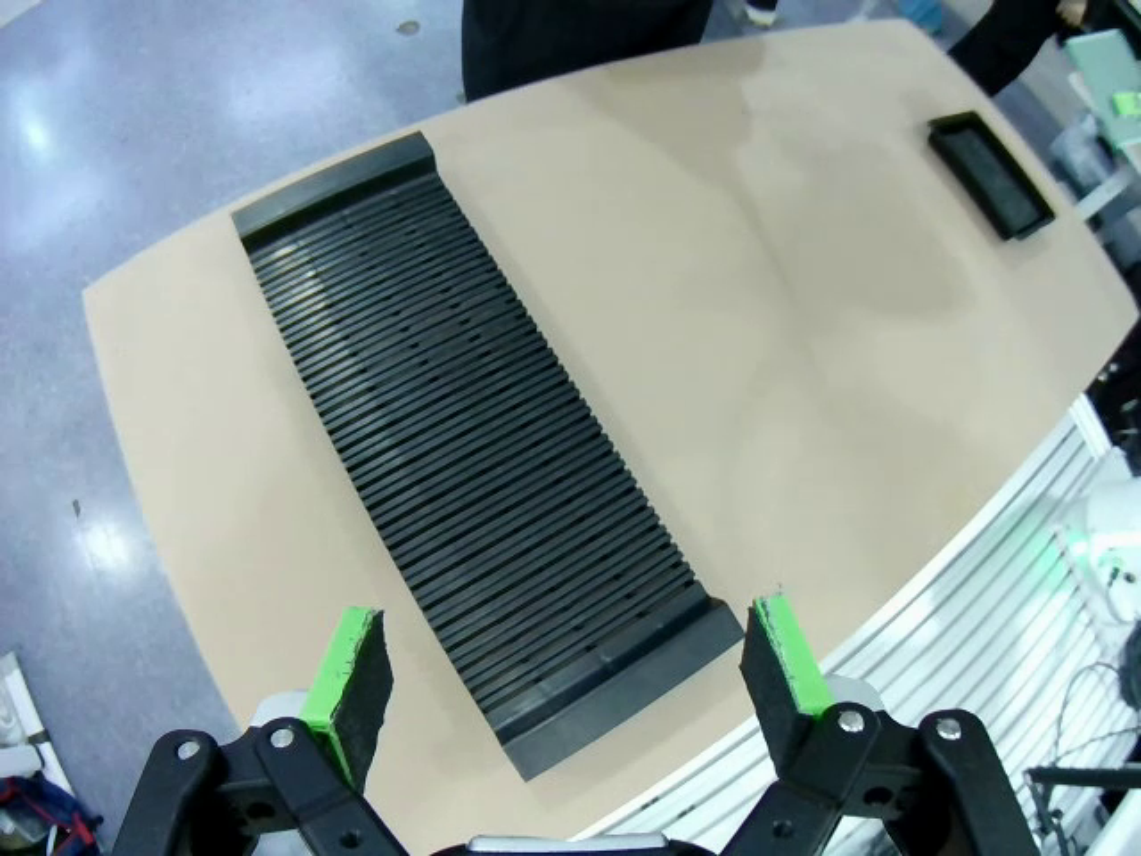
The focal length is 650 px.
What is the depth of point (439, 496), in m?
0.44
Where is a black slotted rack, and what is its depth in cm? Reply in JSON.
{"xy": [564, 605], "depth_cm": 43.1}
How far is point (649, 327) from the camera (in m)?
0.53
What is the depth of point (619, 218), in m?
0.56
